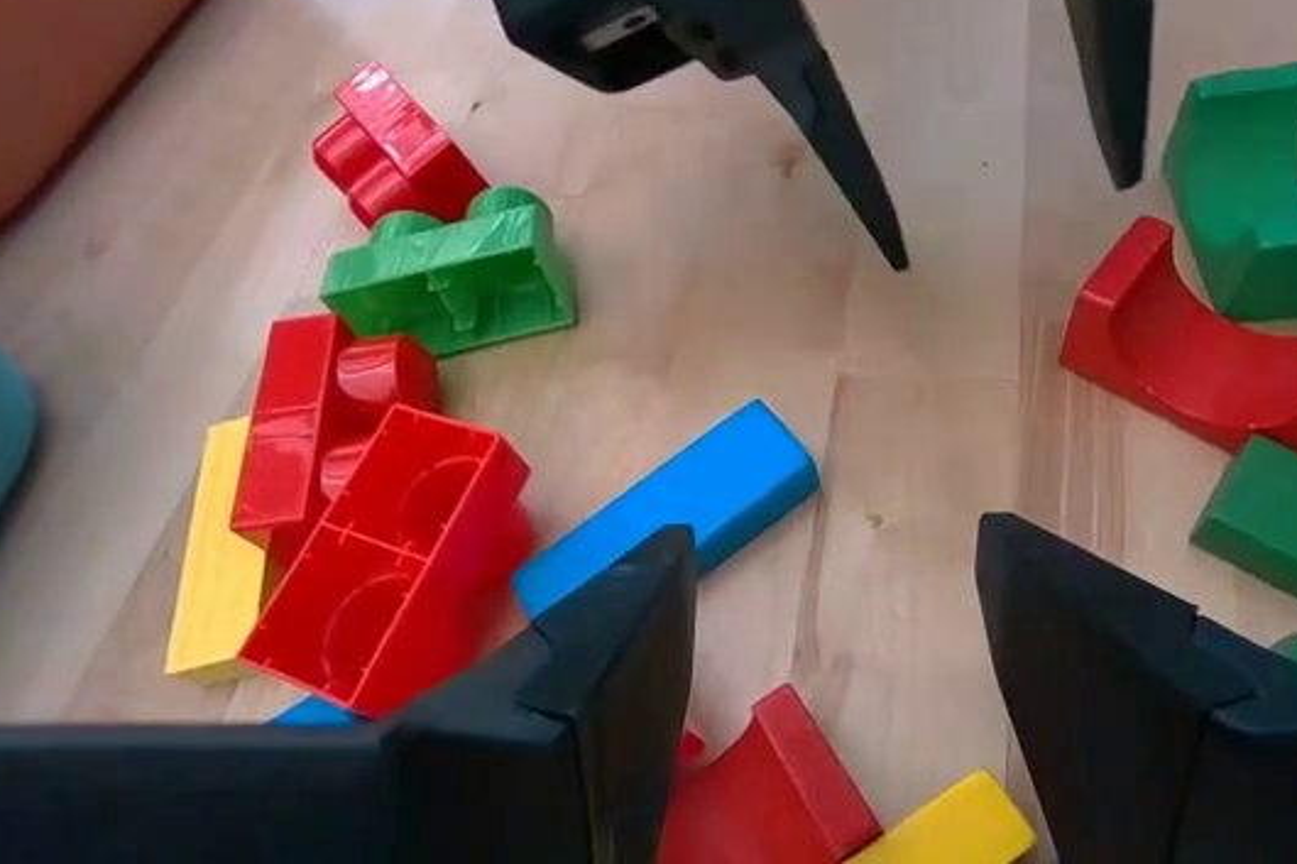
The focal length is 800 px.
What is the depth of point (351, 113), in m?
0.260
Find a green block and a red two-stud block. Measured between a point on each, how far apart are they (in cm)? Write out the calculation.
Green block: pixel (1290, 260), depth ≈ 18.1 cm
Red two-stud block: pixel (387, 155), depth ≈ 24.8 cm
Offset across the image ≈ 24.3 cm
Depth offset = 24.8 - 18.1 = 6.7 cm
Straight-line distance = sqrt(offset across the image^2 + depth offset^2) = sqrt(24.3^2 + 6.7^2) = 25.2 cm
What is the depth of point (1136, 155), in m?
0.168
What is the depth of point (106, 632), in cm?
21.2
